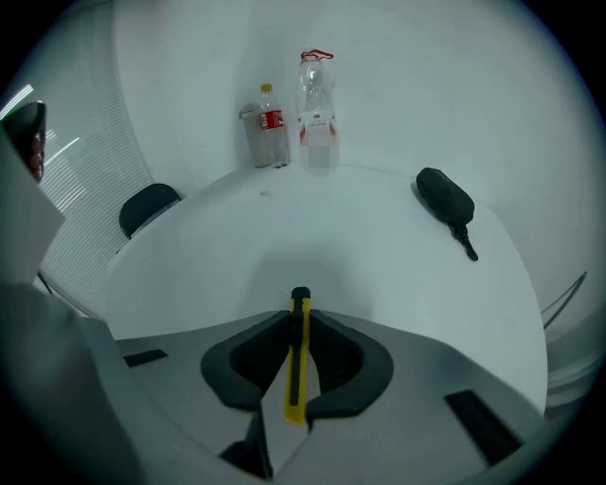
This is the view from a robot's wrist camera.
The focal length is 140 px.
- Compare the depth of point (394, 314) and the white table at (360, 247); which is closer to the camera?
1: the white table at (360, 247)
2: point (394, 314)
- 2
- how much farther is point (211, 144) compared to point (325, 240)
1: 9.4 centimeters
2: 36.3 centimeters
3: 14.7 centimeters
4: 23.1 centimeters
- 2
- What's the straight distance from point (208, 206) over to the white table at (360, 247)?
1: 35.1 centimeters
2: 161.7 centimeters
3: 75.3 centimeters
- 1
